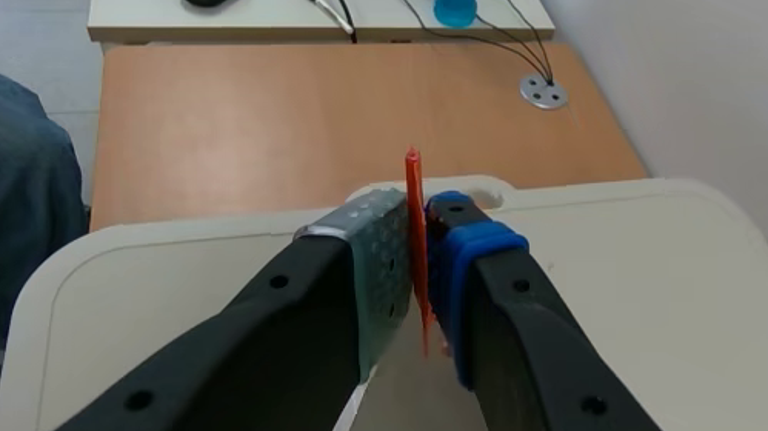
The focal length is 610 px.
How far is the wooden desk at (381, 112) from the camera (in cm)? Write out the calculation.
True size ≈ 69.1 cm
Edge pixels: (97, 138), (601, 92)
Size in pixels = sqrt((601 - 97)^2 + (138 - 92)^2) = 506 px
Distance from the camera = focal length * true size / size in pixels = 610 * 69.1 / 506 = 83.3 cm
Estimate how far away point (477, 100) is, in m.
0.875
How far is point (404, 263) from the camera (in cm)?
12.5
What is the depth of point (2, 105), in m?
0.907
